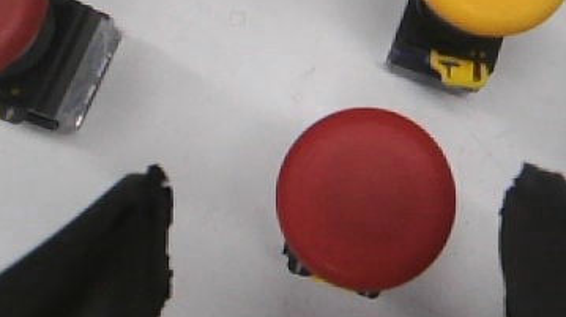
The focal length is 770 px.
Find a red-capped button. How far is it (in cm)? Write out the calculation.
Position in the image: (366, 190)
Opposite edges: (366, 109), (366, 289)
Apparent size = 289 - 109 = 180 px
Physical size ≈ 3.7 cm
Depth = focal length × physical size / apparent size = 770 × 3.7 / 180 = 15.8 cm
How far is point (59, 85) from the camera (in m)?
0.210
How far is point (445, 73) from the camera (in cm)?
21.1
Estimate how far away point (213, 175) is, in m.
0.236
